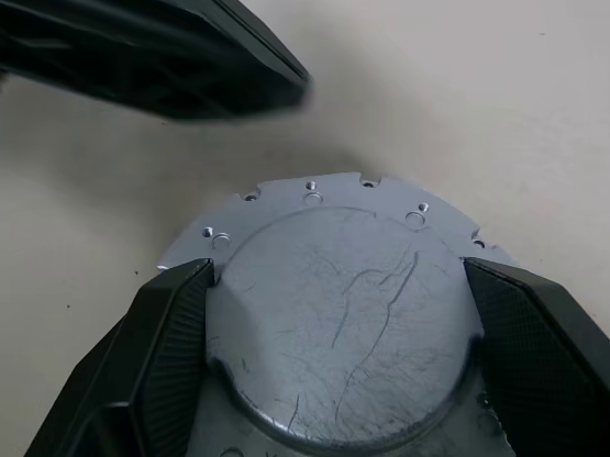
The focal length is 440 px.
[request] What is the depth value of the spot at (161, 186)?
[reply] 13.7 centimetres.
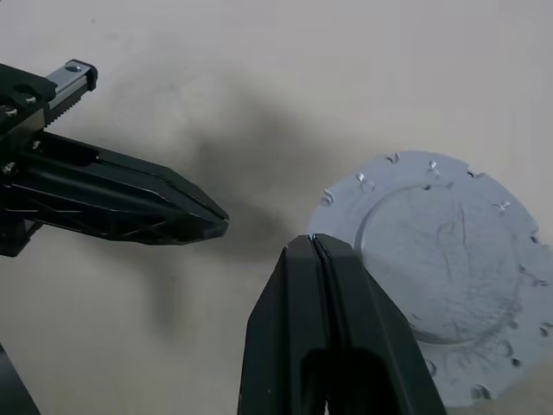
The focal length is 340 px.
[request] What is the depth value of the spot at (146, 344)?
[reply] 15.4 centimetres.
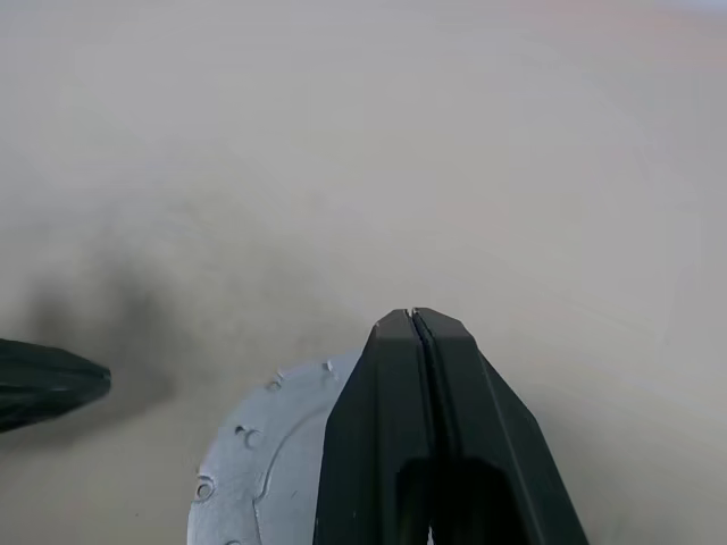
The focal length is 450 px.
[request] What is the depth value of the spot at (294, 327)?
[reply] 18.8 centimetres.
